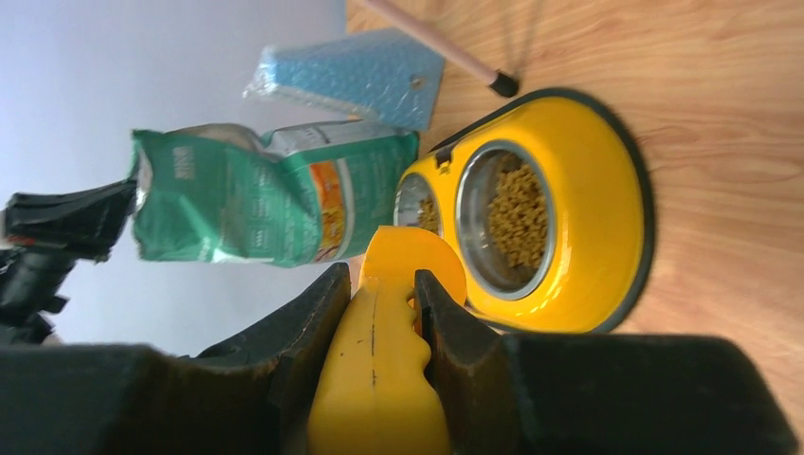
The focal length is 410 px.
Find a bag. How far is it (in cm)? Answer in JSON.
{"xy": [277, 199], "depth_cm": 48.4}
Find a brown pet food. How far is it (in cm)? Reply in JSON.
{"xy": [518, 208], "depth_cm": 35.8}
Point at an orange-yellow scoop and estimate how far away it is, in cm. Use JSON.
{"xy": [375, 412], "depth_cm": 6.5}
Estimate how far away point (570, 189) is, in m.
0.274
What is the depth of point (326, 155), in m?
0.510
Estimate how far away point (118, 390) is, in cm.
3.2
